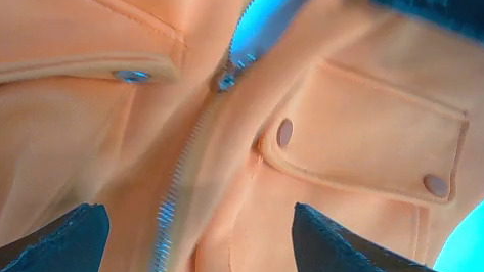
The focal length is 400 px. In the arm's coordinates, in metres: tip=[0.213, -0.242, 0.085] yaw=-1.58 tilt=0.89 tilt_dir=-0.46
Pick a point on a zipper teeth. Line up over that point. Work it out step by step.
Zipper teeth: at (165, 241)
Going straight down, the gripper lands at: (152, 194)
Offset right in the picture ~ 0.004 m
Offset up in the picture ~ -0.022 m
Picture right, in the arm's axes = (cos(yaw), sin(yaw)) = (cos(-1.58), sin(-1.58)) = (-0.009, -1.000)
Picture up, in the arm's axes = (-sin(yaw), cos(yaw)) = (1.000, -0.009)
Move = offset right * picture right + offset up * picture up = 0.004 * (-0.009, -1.000) + (-0.022) * (1.000, -0.009) = (-0.022, -0.004) m
Target = tip + move = (0.213, -0.242) + (-0.022, -0.004) = (0.191, -0.246) m
Length of the move = sqrt((-0.022)**2 + (-0.004)**2) = 0.022 m
Lined up already (within 0.02 m)? 0.022 >= 0.02, so no
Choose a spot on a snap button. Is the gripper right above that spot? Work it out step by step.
Snap button: at (284, 132)
Going straight down, the gripper lands at: (152, 194)
Offset right in the picture ~ 0.077 m
Offset up in the picture ~ 0.029 m
Picture right, in the arm's axes = (cos(yaw), sin(yaw)) = (cos(-1.58), sin(-1.58)) = (-0.009, -1.000)
Picture up, in the arm's axes = (-sin(yaw), cos(yaw)) = (1.000, -0.009)
Move = offset right * picture right + offset up * picture up = 0.077 * (-0.009, -1.000) + 0.029 * (1.000, -0.009) = (0.028, -0.077) m
Target = tip + move = (0.213, -0.242) + (0.028, -0.077) = (0.241, -0.319) m
Length of the move = sqrt(0.028**2 + (-0.077)**2) = 0.082 m
Lined up (within 0.02 m)? 0.082 >= 0.02, so no
